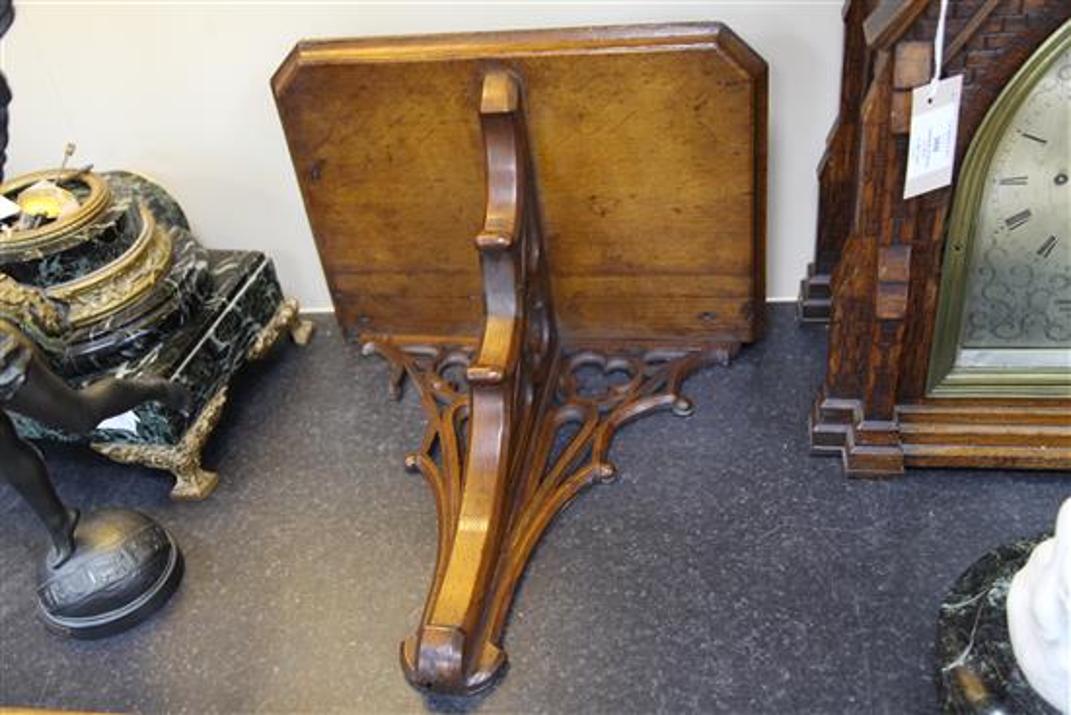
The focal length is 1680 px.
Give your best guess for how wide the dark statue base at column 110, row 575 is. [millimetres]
99 millimetres
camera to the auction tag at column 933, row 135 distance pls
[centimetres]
96.9 centimetres
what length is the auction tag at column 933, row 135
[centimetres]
6.7 centimetres
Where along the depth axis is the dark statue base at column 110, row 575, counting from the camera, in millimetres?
1074 millimetres
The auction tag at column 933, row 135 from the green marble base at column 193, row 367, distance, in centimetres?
52.6 centimetres
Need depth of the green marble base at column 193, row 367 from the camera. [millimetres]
1168 millimetres
